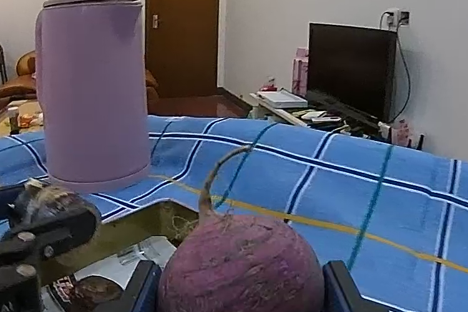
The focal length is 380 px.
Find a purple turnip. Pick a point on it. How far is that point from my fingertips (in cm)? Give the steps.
Where the fingertips would meet: at (241, 275), depth: about 12.9 cm
Purple turnip: at (242, 285), depth: about 9.2 cm
Forward = object depth - fingertip depth = 9.2 - 12.9 = -3.7 cm
Right of the fingertips: about 0.0 cm
Down from the fingertips: about -0.8 cm
Total distance = sqrt(forward^2 + right^2 + down^2) = sqrt((-3.7)^2 + 0.0^2 + (-0.8)^2) = 3.8 cm
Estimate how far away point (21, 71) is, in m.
3.346
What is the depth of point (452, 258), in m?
0.300
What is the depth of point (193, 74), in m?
4.397
